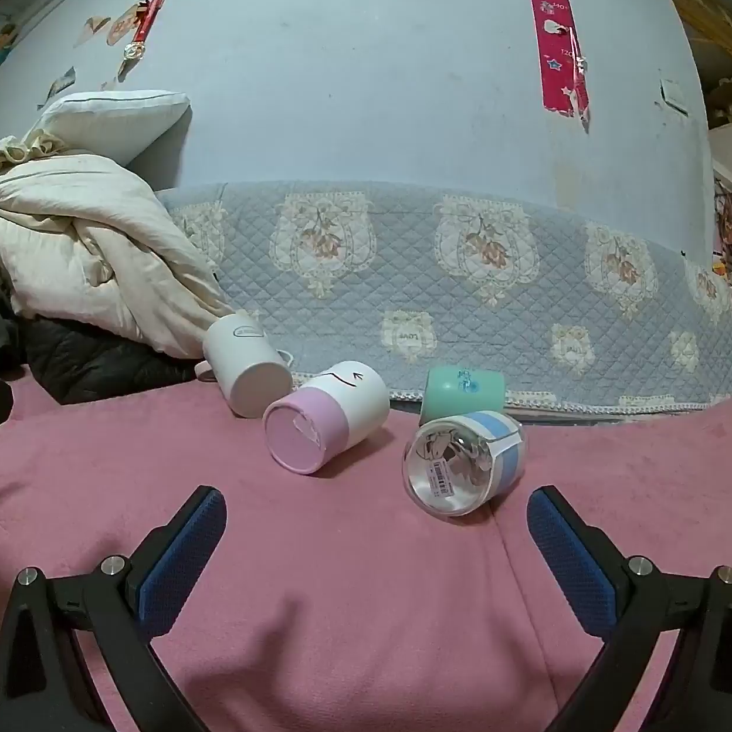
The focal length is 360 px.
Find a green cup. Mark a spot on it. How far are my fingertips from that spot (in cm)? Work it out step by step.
Where the fingertips would meet: at (381, 482), depth ≈ 12.9 cm
Green cup: at (454, 388), depth ≈ 39.4 cm
Forward = object depth - fingertip depth = 39.4 - 12.9 = 26.5 cm
Right of the fingertips ≈ 8.4 cm
Down from the fingertips ≈ -3.0 cm
Distance = √(forward² + right² + down²) = √(26.5² + 8.4² + (-3.0)²) = 28.0 cm
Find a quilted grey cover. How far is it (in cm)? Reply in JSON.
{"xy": [402, 280], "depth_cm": 58.7}
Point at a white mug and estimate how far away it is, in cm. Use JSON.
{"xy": [253, 375], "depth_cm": 34.8}
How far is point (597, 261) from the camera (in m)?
0.566
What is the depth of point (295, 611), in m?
0.156
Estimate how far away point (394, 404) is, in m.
0.515
